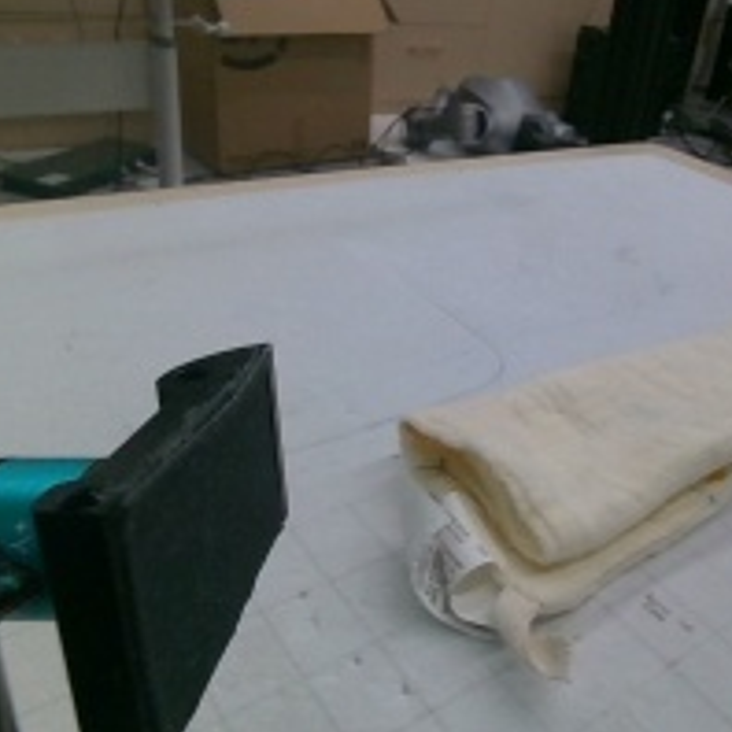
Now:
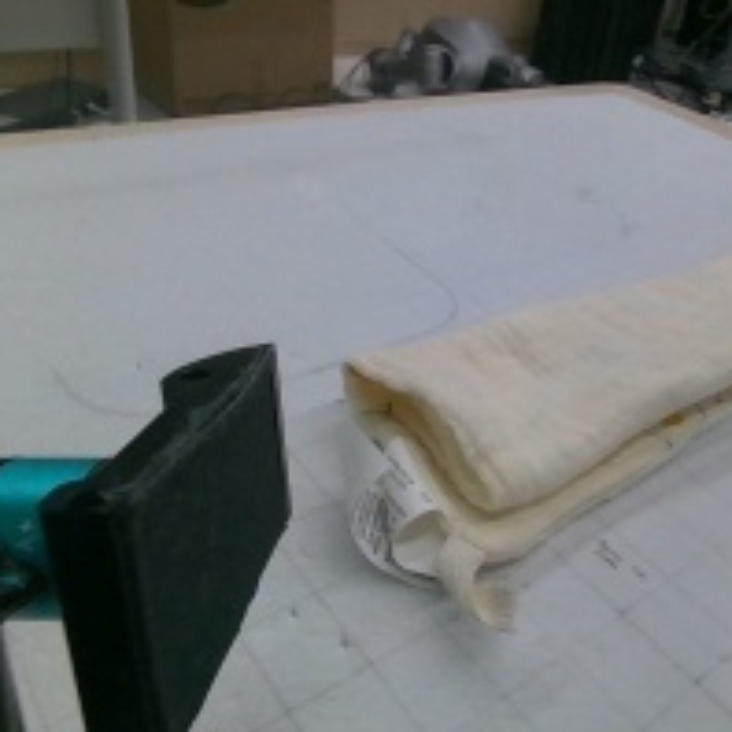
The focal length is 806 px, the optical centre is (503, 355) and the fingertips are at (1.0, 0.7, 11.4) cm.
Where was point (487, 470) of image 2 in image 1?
[539, 525]
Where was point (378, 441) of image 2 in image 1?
[435, 496]
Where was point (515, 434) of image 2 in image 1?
[565, 489]
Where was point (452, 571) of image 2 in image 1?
[508, 622]
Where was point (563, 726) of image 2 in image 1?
out of view
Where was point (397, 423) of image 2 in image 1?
[451, 478]
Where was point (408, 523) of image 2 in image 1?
[465, 574]
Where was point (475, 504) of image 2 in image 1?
[527, 557]
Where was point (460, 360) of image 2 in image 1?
[510, 417]
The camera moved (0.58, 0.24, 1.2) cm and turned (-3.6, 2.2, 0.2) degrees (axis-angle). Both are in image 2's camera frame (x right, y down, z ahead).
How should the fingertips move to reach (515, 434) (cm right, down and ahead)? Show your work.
Match in image 1: (565, 489)
Lens distortion: small
With the camera's turn undone = (565, 489) rotated by (3.6, -2.2, -0.2) degrees = (534, 437)
Disparity in x = 534 - 515 = 19 px
Pixels from centre = 534 - 503 = 31 px
Depth = (focal length * move right - pixels from centre * move ahead) / disparity = (806 * 0.58 - 31 * 1.2) / 19 = (467.48 - 37.2) / 19 = 430.28 / 19 = 22.6 cm
Right of the camera = (x - centre x) * depth / focal length = (515 - 503) * 22.6 / 806 = 0.3 cm
Down from the camera = (y - centre y) * depth / focal length = (434 - 355) * 22.6 / 806 = 2.2 cm
From the fingertips = (right, down, depth) - fingertips = (0.3, 2.2, 22.6) - (1.0, 0.7, 11.4) = (-0.7, 1.5, 11.2) cm
If I closed now, would that point be between the fingertips? no
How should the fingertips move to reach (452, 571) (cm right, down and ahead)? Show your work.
Match in image 1: (508, 622)
Lens distortion: small
With the camera's turn undone = (508, 622) rotated by (3.6, -2.2, -0.2) degrees = (478, 567)
Disparity in x = 478 - 452 = 26 px
Pixels from centre = 478 - 503 = -25 px
Depth = (focal length * move right - pixels from centre * move ahead) / disparity = (806 * 0.58 - (-25) * 1.2) / 26 = (467.48 - (-30)) / 26 = 497.48 / 26 = 19.1 cm
Right of the camera = (x - centre x) * depth / focal length = (452 - 503) * 19.1 / 806 = -1.2 cm
Down from the camera = (y - centre y) * depth / focal length = (571 - 355) * 19.1 / 806 = 5.1 cm
From the fingertips = (right, down, depth) - fingertips = (-1.2, 5.1, 19.1) - (1.0, 0.7, 11.4) = (-2.2, 4.4, 7.7) cm
If I closed now, would that point be between the fingertips? no
